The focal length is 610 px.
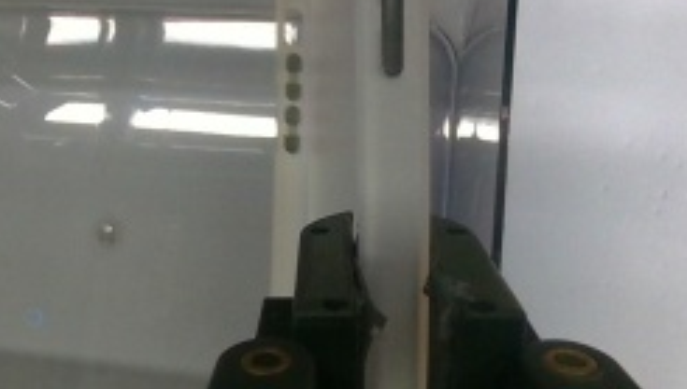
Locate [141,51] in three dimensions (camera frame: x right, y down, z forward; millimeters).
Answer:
(-72, -50, 217)

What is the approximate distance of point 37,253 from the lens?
206 millimetres

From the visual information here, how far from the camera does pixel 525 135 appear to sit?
7.88 inches

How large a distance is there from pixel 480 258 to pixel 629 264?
121mm

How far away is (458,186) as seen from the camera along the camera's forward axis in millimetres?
197

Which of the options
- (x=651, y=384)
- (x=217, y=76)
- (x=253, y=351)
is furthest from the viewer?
(x=217, y=76)

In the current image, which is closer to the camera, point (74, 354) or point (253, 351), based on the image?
point (253, 351)

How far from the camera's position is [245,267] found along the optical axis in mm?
199

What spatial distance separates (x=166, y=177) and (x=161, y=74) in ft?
0.123

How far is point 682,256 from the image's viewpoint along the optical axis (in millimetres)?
189

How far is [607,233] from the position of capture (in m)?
0.192

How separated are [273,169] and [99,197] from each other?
0.062 meters

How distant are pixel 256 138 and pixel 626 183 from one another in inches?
4.71

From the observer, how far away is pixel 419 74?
0.085m

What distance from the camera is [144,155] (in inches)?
8.24

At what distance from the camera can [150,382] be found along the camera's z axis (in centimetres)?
19.4

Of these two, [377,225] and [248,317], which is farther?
[248,317]

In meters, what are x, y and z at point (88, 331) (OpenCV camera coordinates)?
(-0.086, 0.046, 0.199)

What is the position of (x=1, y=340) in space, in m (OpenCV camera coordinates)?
(-0.117, 0.050, 0.201)

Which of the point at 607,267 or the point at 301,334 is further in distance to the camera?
the point at 607,267

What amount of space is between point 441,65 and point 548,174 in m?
0.049

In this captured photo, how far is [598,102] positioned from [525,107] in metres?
0.023

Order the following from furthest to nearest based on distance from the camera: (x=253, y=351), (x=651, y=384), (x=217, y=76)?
1. (x=217, y=76)
2. (x=651, y=384)
3. (x=253, y=351)
